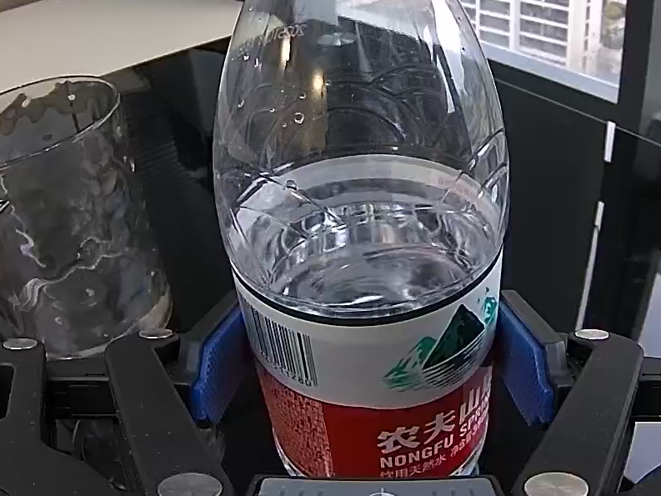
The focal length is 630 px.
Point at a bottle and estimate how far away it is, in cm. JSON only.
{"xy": [361, 142], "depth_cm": 10.2}
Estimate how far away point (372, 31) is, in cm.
10.1
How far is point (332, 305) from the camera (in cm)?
10.6
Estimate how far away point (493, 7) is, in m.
1.547
